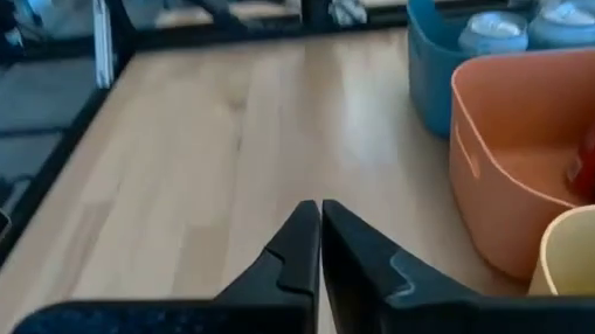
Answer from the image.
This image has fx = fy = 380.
> From where this photo was taken, how far away is the silver cans at pixel (x=544, y=25) in metres? Leave out the unit.
0.399
> From the camera, how far is the spot at pixel (x=173, y=222) in metres? Leave out the unit.
0.401
> Can you tell how far the spot at pixel (x=25, y=209) is from the camera in metres? Leave out the unit.
0.428
> The spot at pixel (x=173, y=222) to the silver cans at pixel (x=544, y=25), how far in metres? Leave out the unit.
0.443
